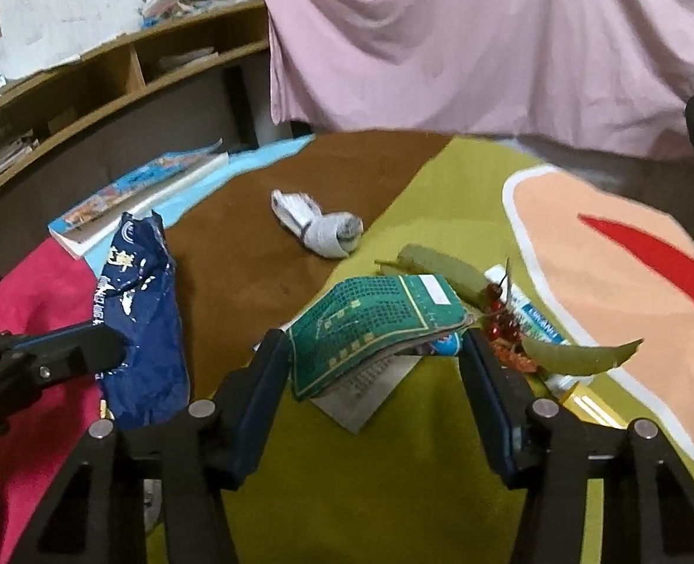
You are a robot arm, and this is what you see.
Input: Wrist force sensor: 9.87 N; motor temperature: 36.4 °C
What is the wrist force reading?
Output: 9.87 N
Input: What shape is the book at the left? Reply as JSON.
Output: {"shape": "rectangular"}
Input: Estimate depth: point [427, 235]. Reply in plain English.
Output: Point [427, 235] sits about 19.5cm away.
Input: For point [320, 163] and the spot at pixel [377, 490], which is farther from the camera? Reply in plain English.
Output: Point [320, 163] is further away.
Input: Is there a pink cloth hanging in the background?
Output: Yes, a pink cloth hangs in the background.
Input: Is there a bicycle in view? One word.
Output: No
